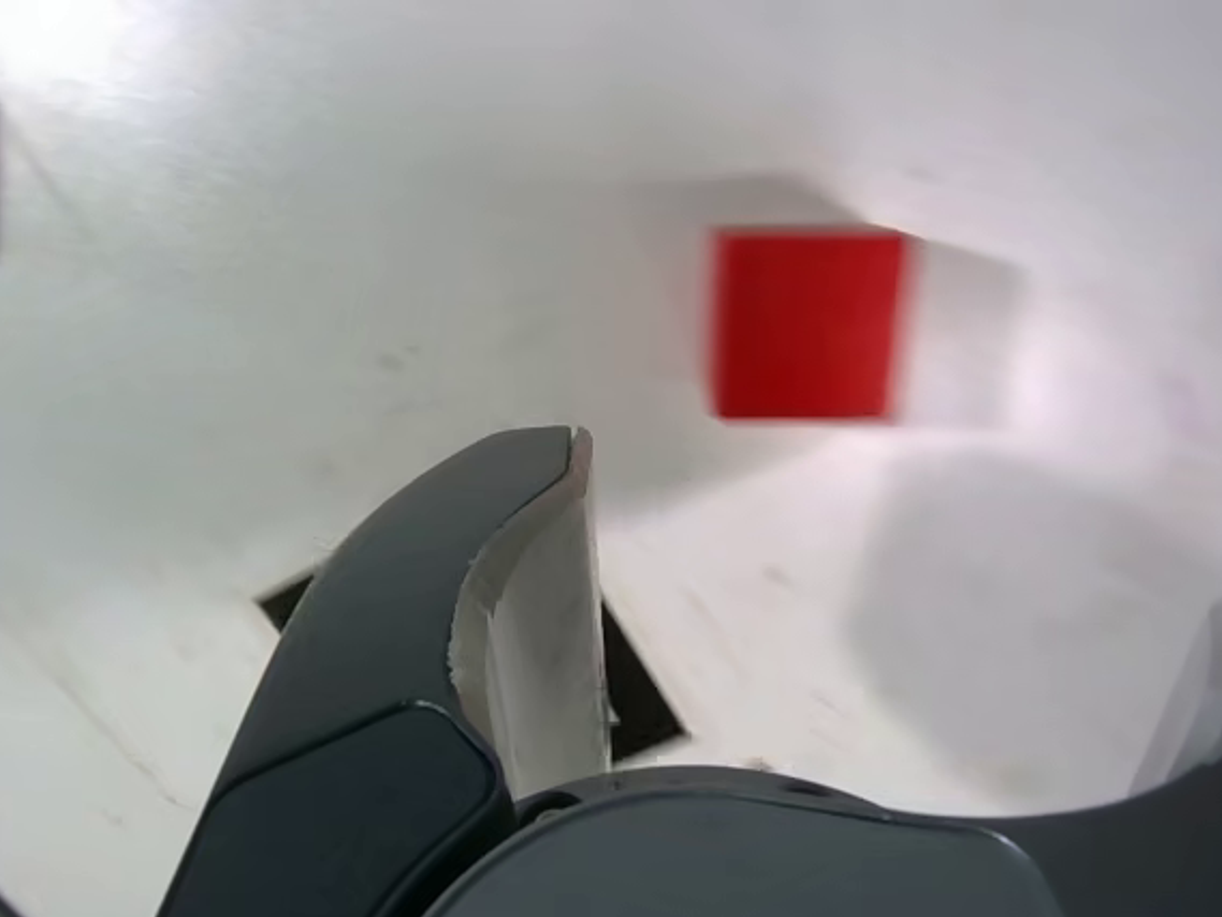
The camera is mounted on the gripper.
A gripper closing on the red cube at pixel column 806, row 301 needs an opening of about 0.039 meters.
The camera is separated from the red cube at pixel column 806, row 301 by 0.177 meters.
